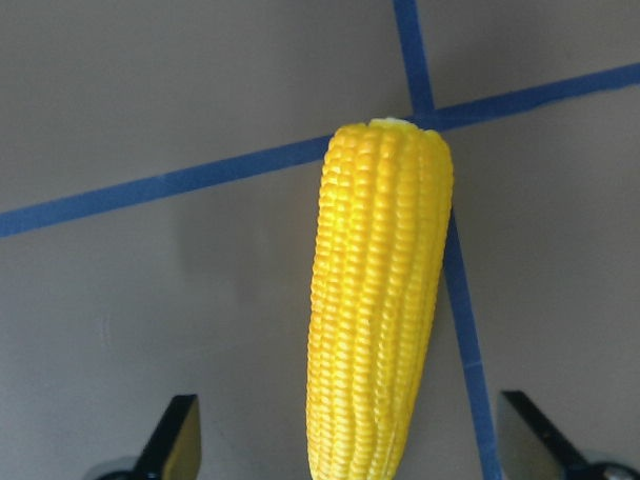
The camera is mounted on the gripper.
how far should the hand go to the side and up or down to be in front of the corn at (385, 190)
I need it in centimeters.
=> Adjust 1.6 centimetres right and 7.0 centimetres up.
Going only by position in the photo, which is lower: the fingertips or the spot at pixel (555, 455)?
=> In the photo, the spot at pixel (555, 455) appears lower than the fingertips.
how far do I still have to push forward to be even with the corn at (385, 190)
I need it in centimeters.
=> 1.8 centimetres more.
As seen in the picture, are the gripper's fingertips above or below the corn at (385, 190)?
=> The gripper's fingertips appear below the corn at (385, 190) in the picture.
